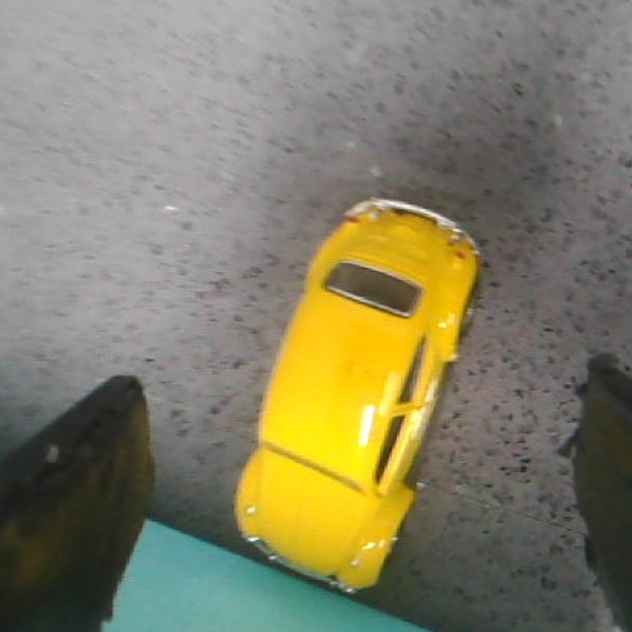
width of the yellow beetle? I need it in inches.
1.7
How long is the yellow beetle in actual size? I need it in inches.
4.0
